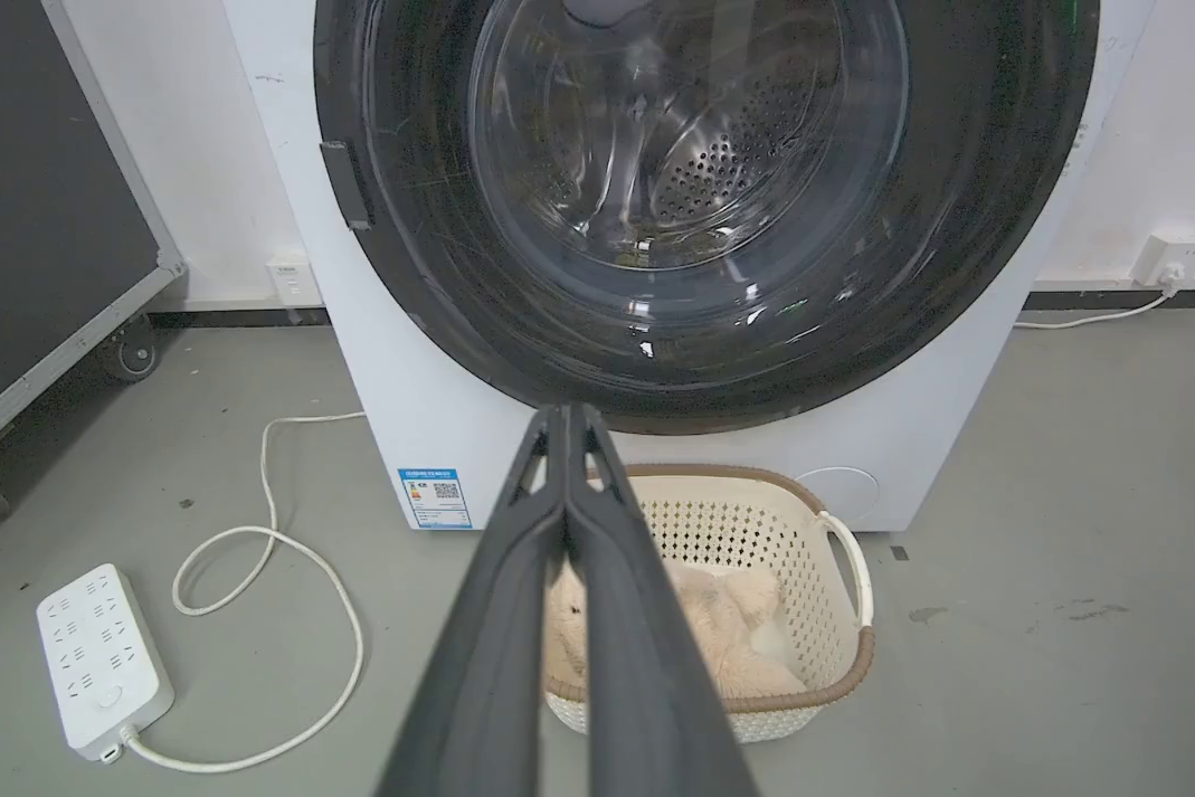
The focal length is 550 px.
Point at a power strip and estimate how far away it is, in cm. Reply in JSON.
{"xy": [101, 655], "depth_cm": 58.5}
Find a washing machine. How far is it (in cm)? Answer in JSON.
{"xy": [677, 210], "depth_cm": 46.0}
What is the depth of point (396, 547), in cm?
70.5
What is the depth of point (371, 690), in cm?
56.6
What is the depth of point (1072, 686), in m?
0.522
